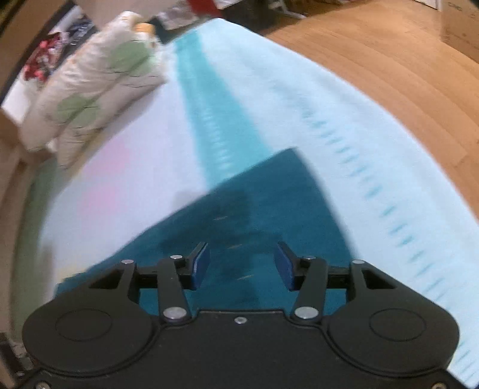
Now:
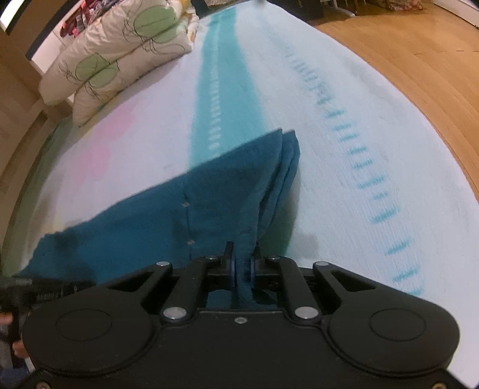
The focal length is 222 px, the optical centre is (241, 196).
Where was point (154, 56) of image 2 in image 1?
[132, 90]
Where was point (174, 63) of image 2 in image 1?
[153, 95]
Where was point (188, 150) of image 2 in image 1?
[201, 174]
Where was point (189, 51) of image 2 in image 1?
[165, 81]
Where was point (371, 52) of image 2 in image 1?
[326, 52]
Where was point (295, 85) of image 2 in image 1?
[280, 104]
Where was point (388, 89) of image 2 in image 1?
[356, 95]
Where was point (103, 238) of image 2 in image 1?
hidden
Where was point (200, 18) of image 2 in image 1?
[164, 46]
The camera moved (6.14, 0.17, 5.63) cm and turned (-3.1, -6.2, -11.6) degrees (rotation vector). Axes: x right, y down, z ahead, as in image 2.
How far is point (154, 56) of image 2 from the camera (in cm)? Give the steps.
Match in image 1: (132, 90)
Lens distortion: too large to triangulate
Depth by eye ~ 54.6 cm
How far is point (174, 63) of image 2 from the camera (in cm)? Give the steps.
Match in image 1: (153, 95)
Lens distortion: too large to triangulate
Depth by eye ~ 55.8 cm
